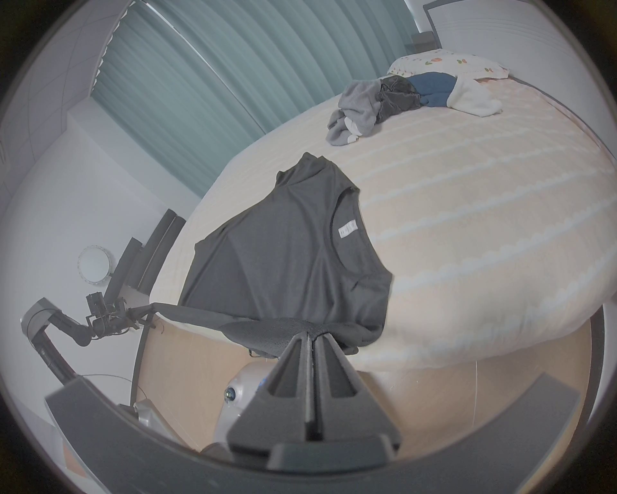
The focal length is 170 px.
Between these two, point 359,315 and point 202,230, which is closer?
point 359,315

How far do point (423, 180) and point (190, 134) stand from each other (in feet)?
8.053

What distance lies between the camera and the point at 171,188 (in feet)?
6.781

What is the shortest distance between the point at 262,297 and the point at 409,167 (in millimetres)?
352

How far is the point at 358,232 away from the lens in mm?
245

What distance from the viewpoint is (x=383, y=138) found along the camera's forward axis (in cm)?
35.1

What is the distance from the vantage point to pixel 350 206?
279mm

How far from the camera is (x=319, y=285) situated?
0.219 meters

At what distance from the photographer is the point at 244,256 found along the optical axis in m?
0.366

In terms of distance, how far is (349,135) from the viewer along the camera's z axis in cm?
40.8

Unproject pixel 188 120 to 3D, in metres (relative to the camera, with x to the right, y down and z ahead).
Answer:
(-1.399, -1.478, 1.371)

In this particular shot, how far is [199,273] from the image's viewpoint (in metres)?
0.453

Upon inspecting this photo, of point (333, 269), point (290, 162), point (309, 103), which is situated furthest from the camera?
point (309, 103)

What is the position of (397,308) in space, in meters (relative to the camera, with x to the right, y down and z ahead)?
(0.097, 0.066, 0.161)

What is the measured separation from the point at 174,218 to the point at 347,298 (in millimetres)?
2771

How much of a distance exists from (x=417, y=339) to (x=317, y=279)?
14.1 cm

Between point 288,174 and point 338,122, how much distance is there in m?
0.239

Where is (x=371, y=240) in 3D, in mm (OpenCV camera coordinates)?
(91, -10, 229)

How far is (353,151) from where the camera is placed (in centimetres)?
38.0

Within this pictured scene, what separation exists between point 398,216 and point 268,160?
2.232ft

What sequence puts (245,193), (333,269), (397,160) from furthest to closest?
(245,193), (397,160), (333,269)

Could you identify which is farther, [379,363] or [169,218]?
[169,218]
